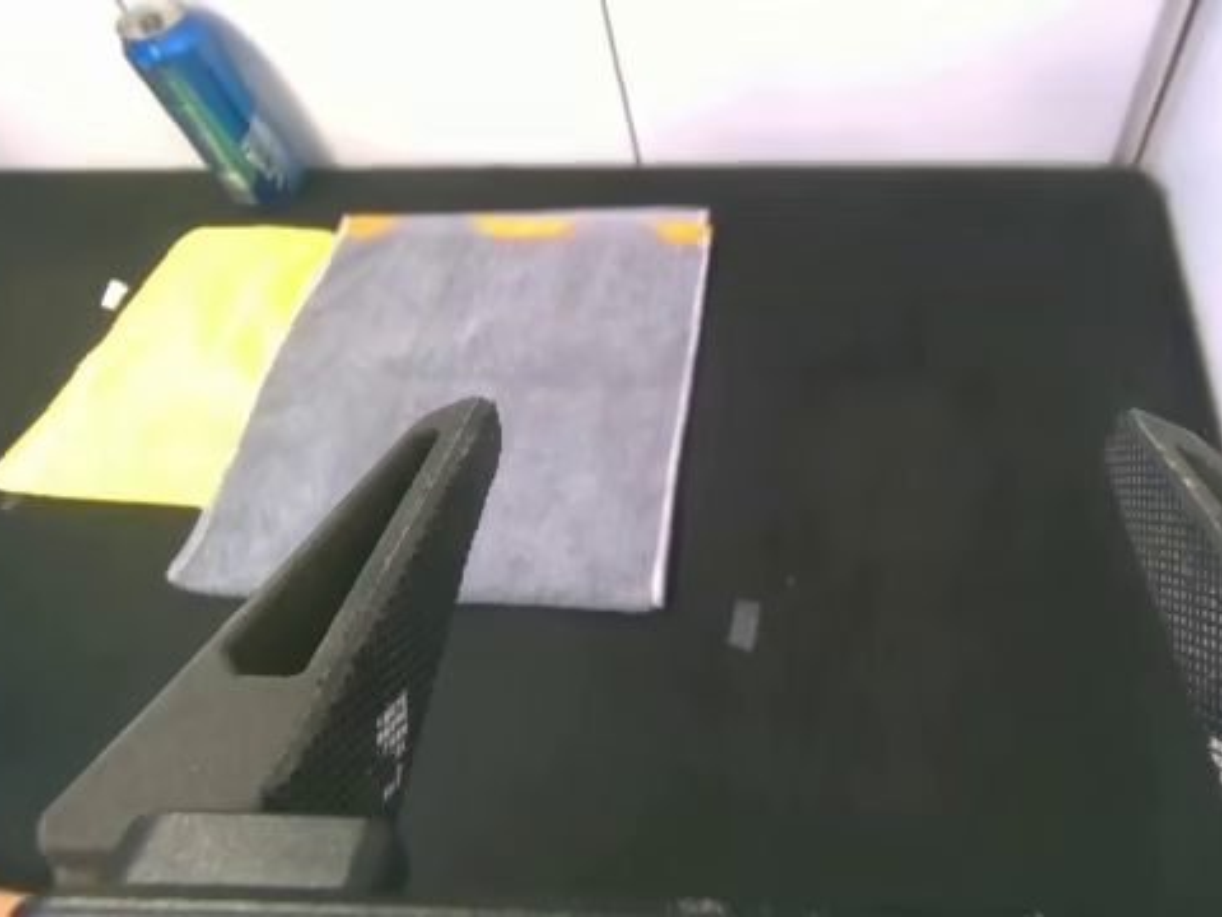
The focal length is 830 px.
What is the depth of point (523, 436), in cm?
56.7
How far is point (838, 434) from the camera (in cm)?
55.7
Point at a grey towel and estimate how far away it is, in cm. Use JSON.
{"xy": [520, 314], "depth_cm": 62.7}
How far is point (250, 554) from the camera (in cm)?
54.2
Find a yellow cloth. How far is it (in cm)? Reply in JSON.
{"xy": [136, 434], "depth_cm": 61.4}
